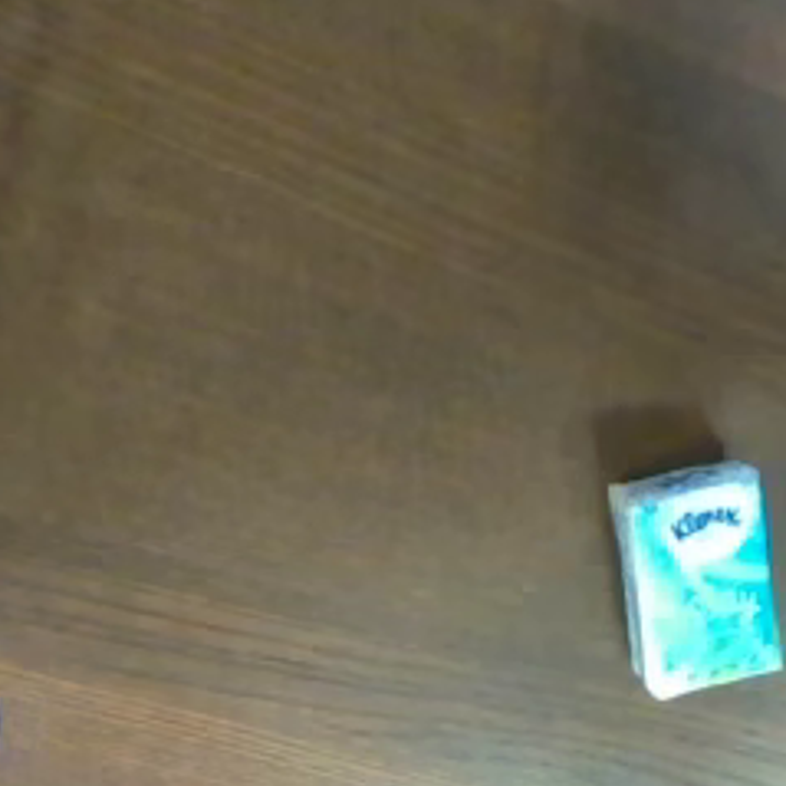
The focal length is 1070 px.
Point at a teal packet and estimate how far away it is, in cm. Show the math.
Position in the image: (688, 514)
Endpoints: (683, 472), (713, 687)
Apparent size = √((713 - 683)² + (687 - 472)²) = 217 px
Real size ≈ 7.9 cm
Distance = focal length · real size / apparent size = 1070 · 7.9 / 217 = 39.0 cm
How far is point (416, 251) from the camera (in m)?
0.383
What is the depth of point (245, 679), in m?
0.376
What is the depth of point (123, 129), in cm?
35.9
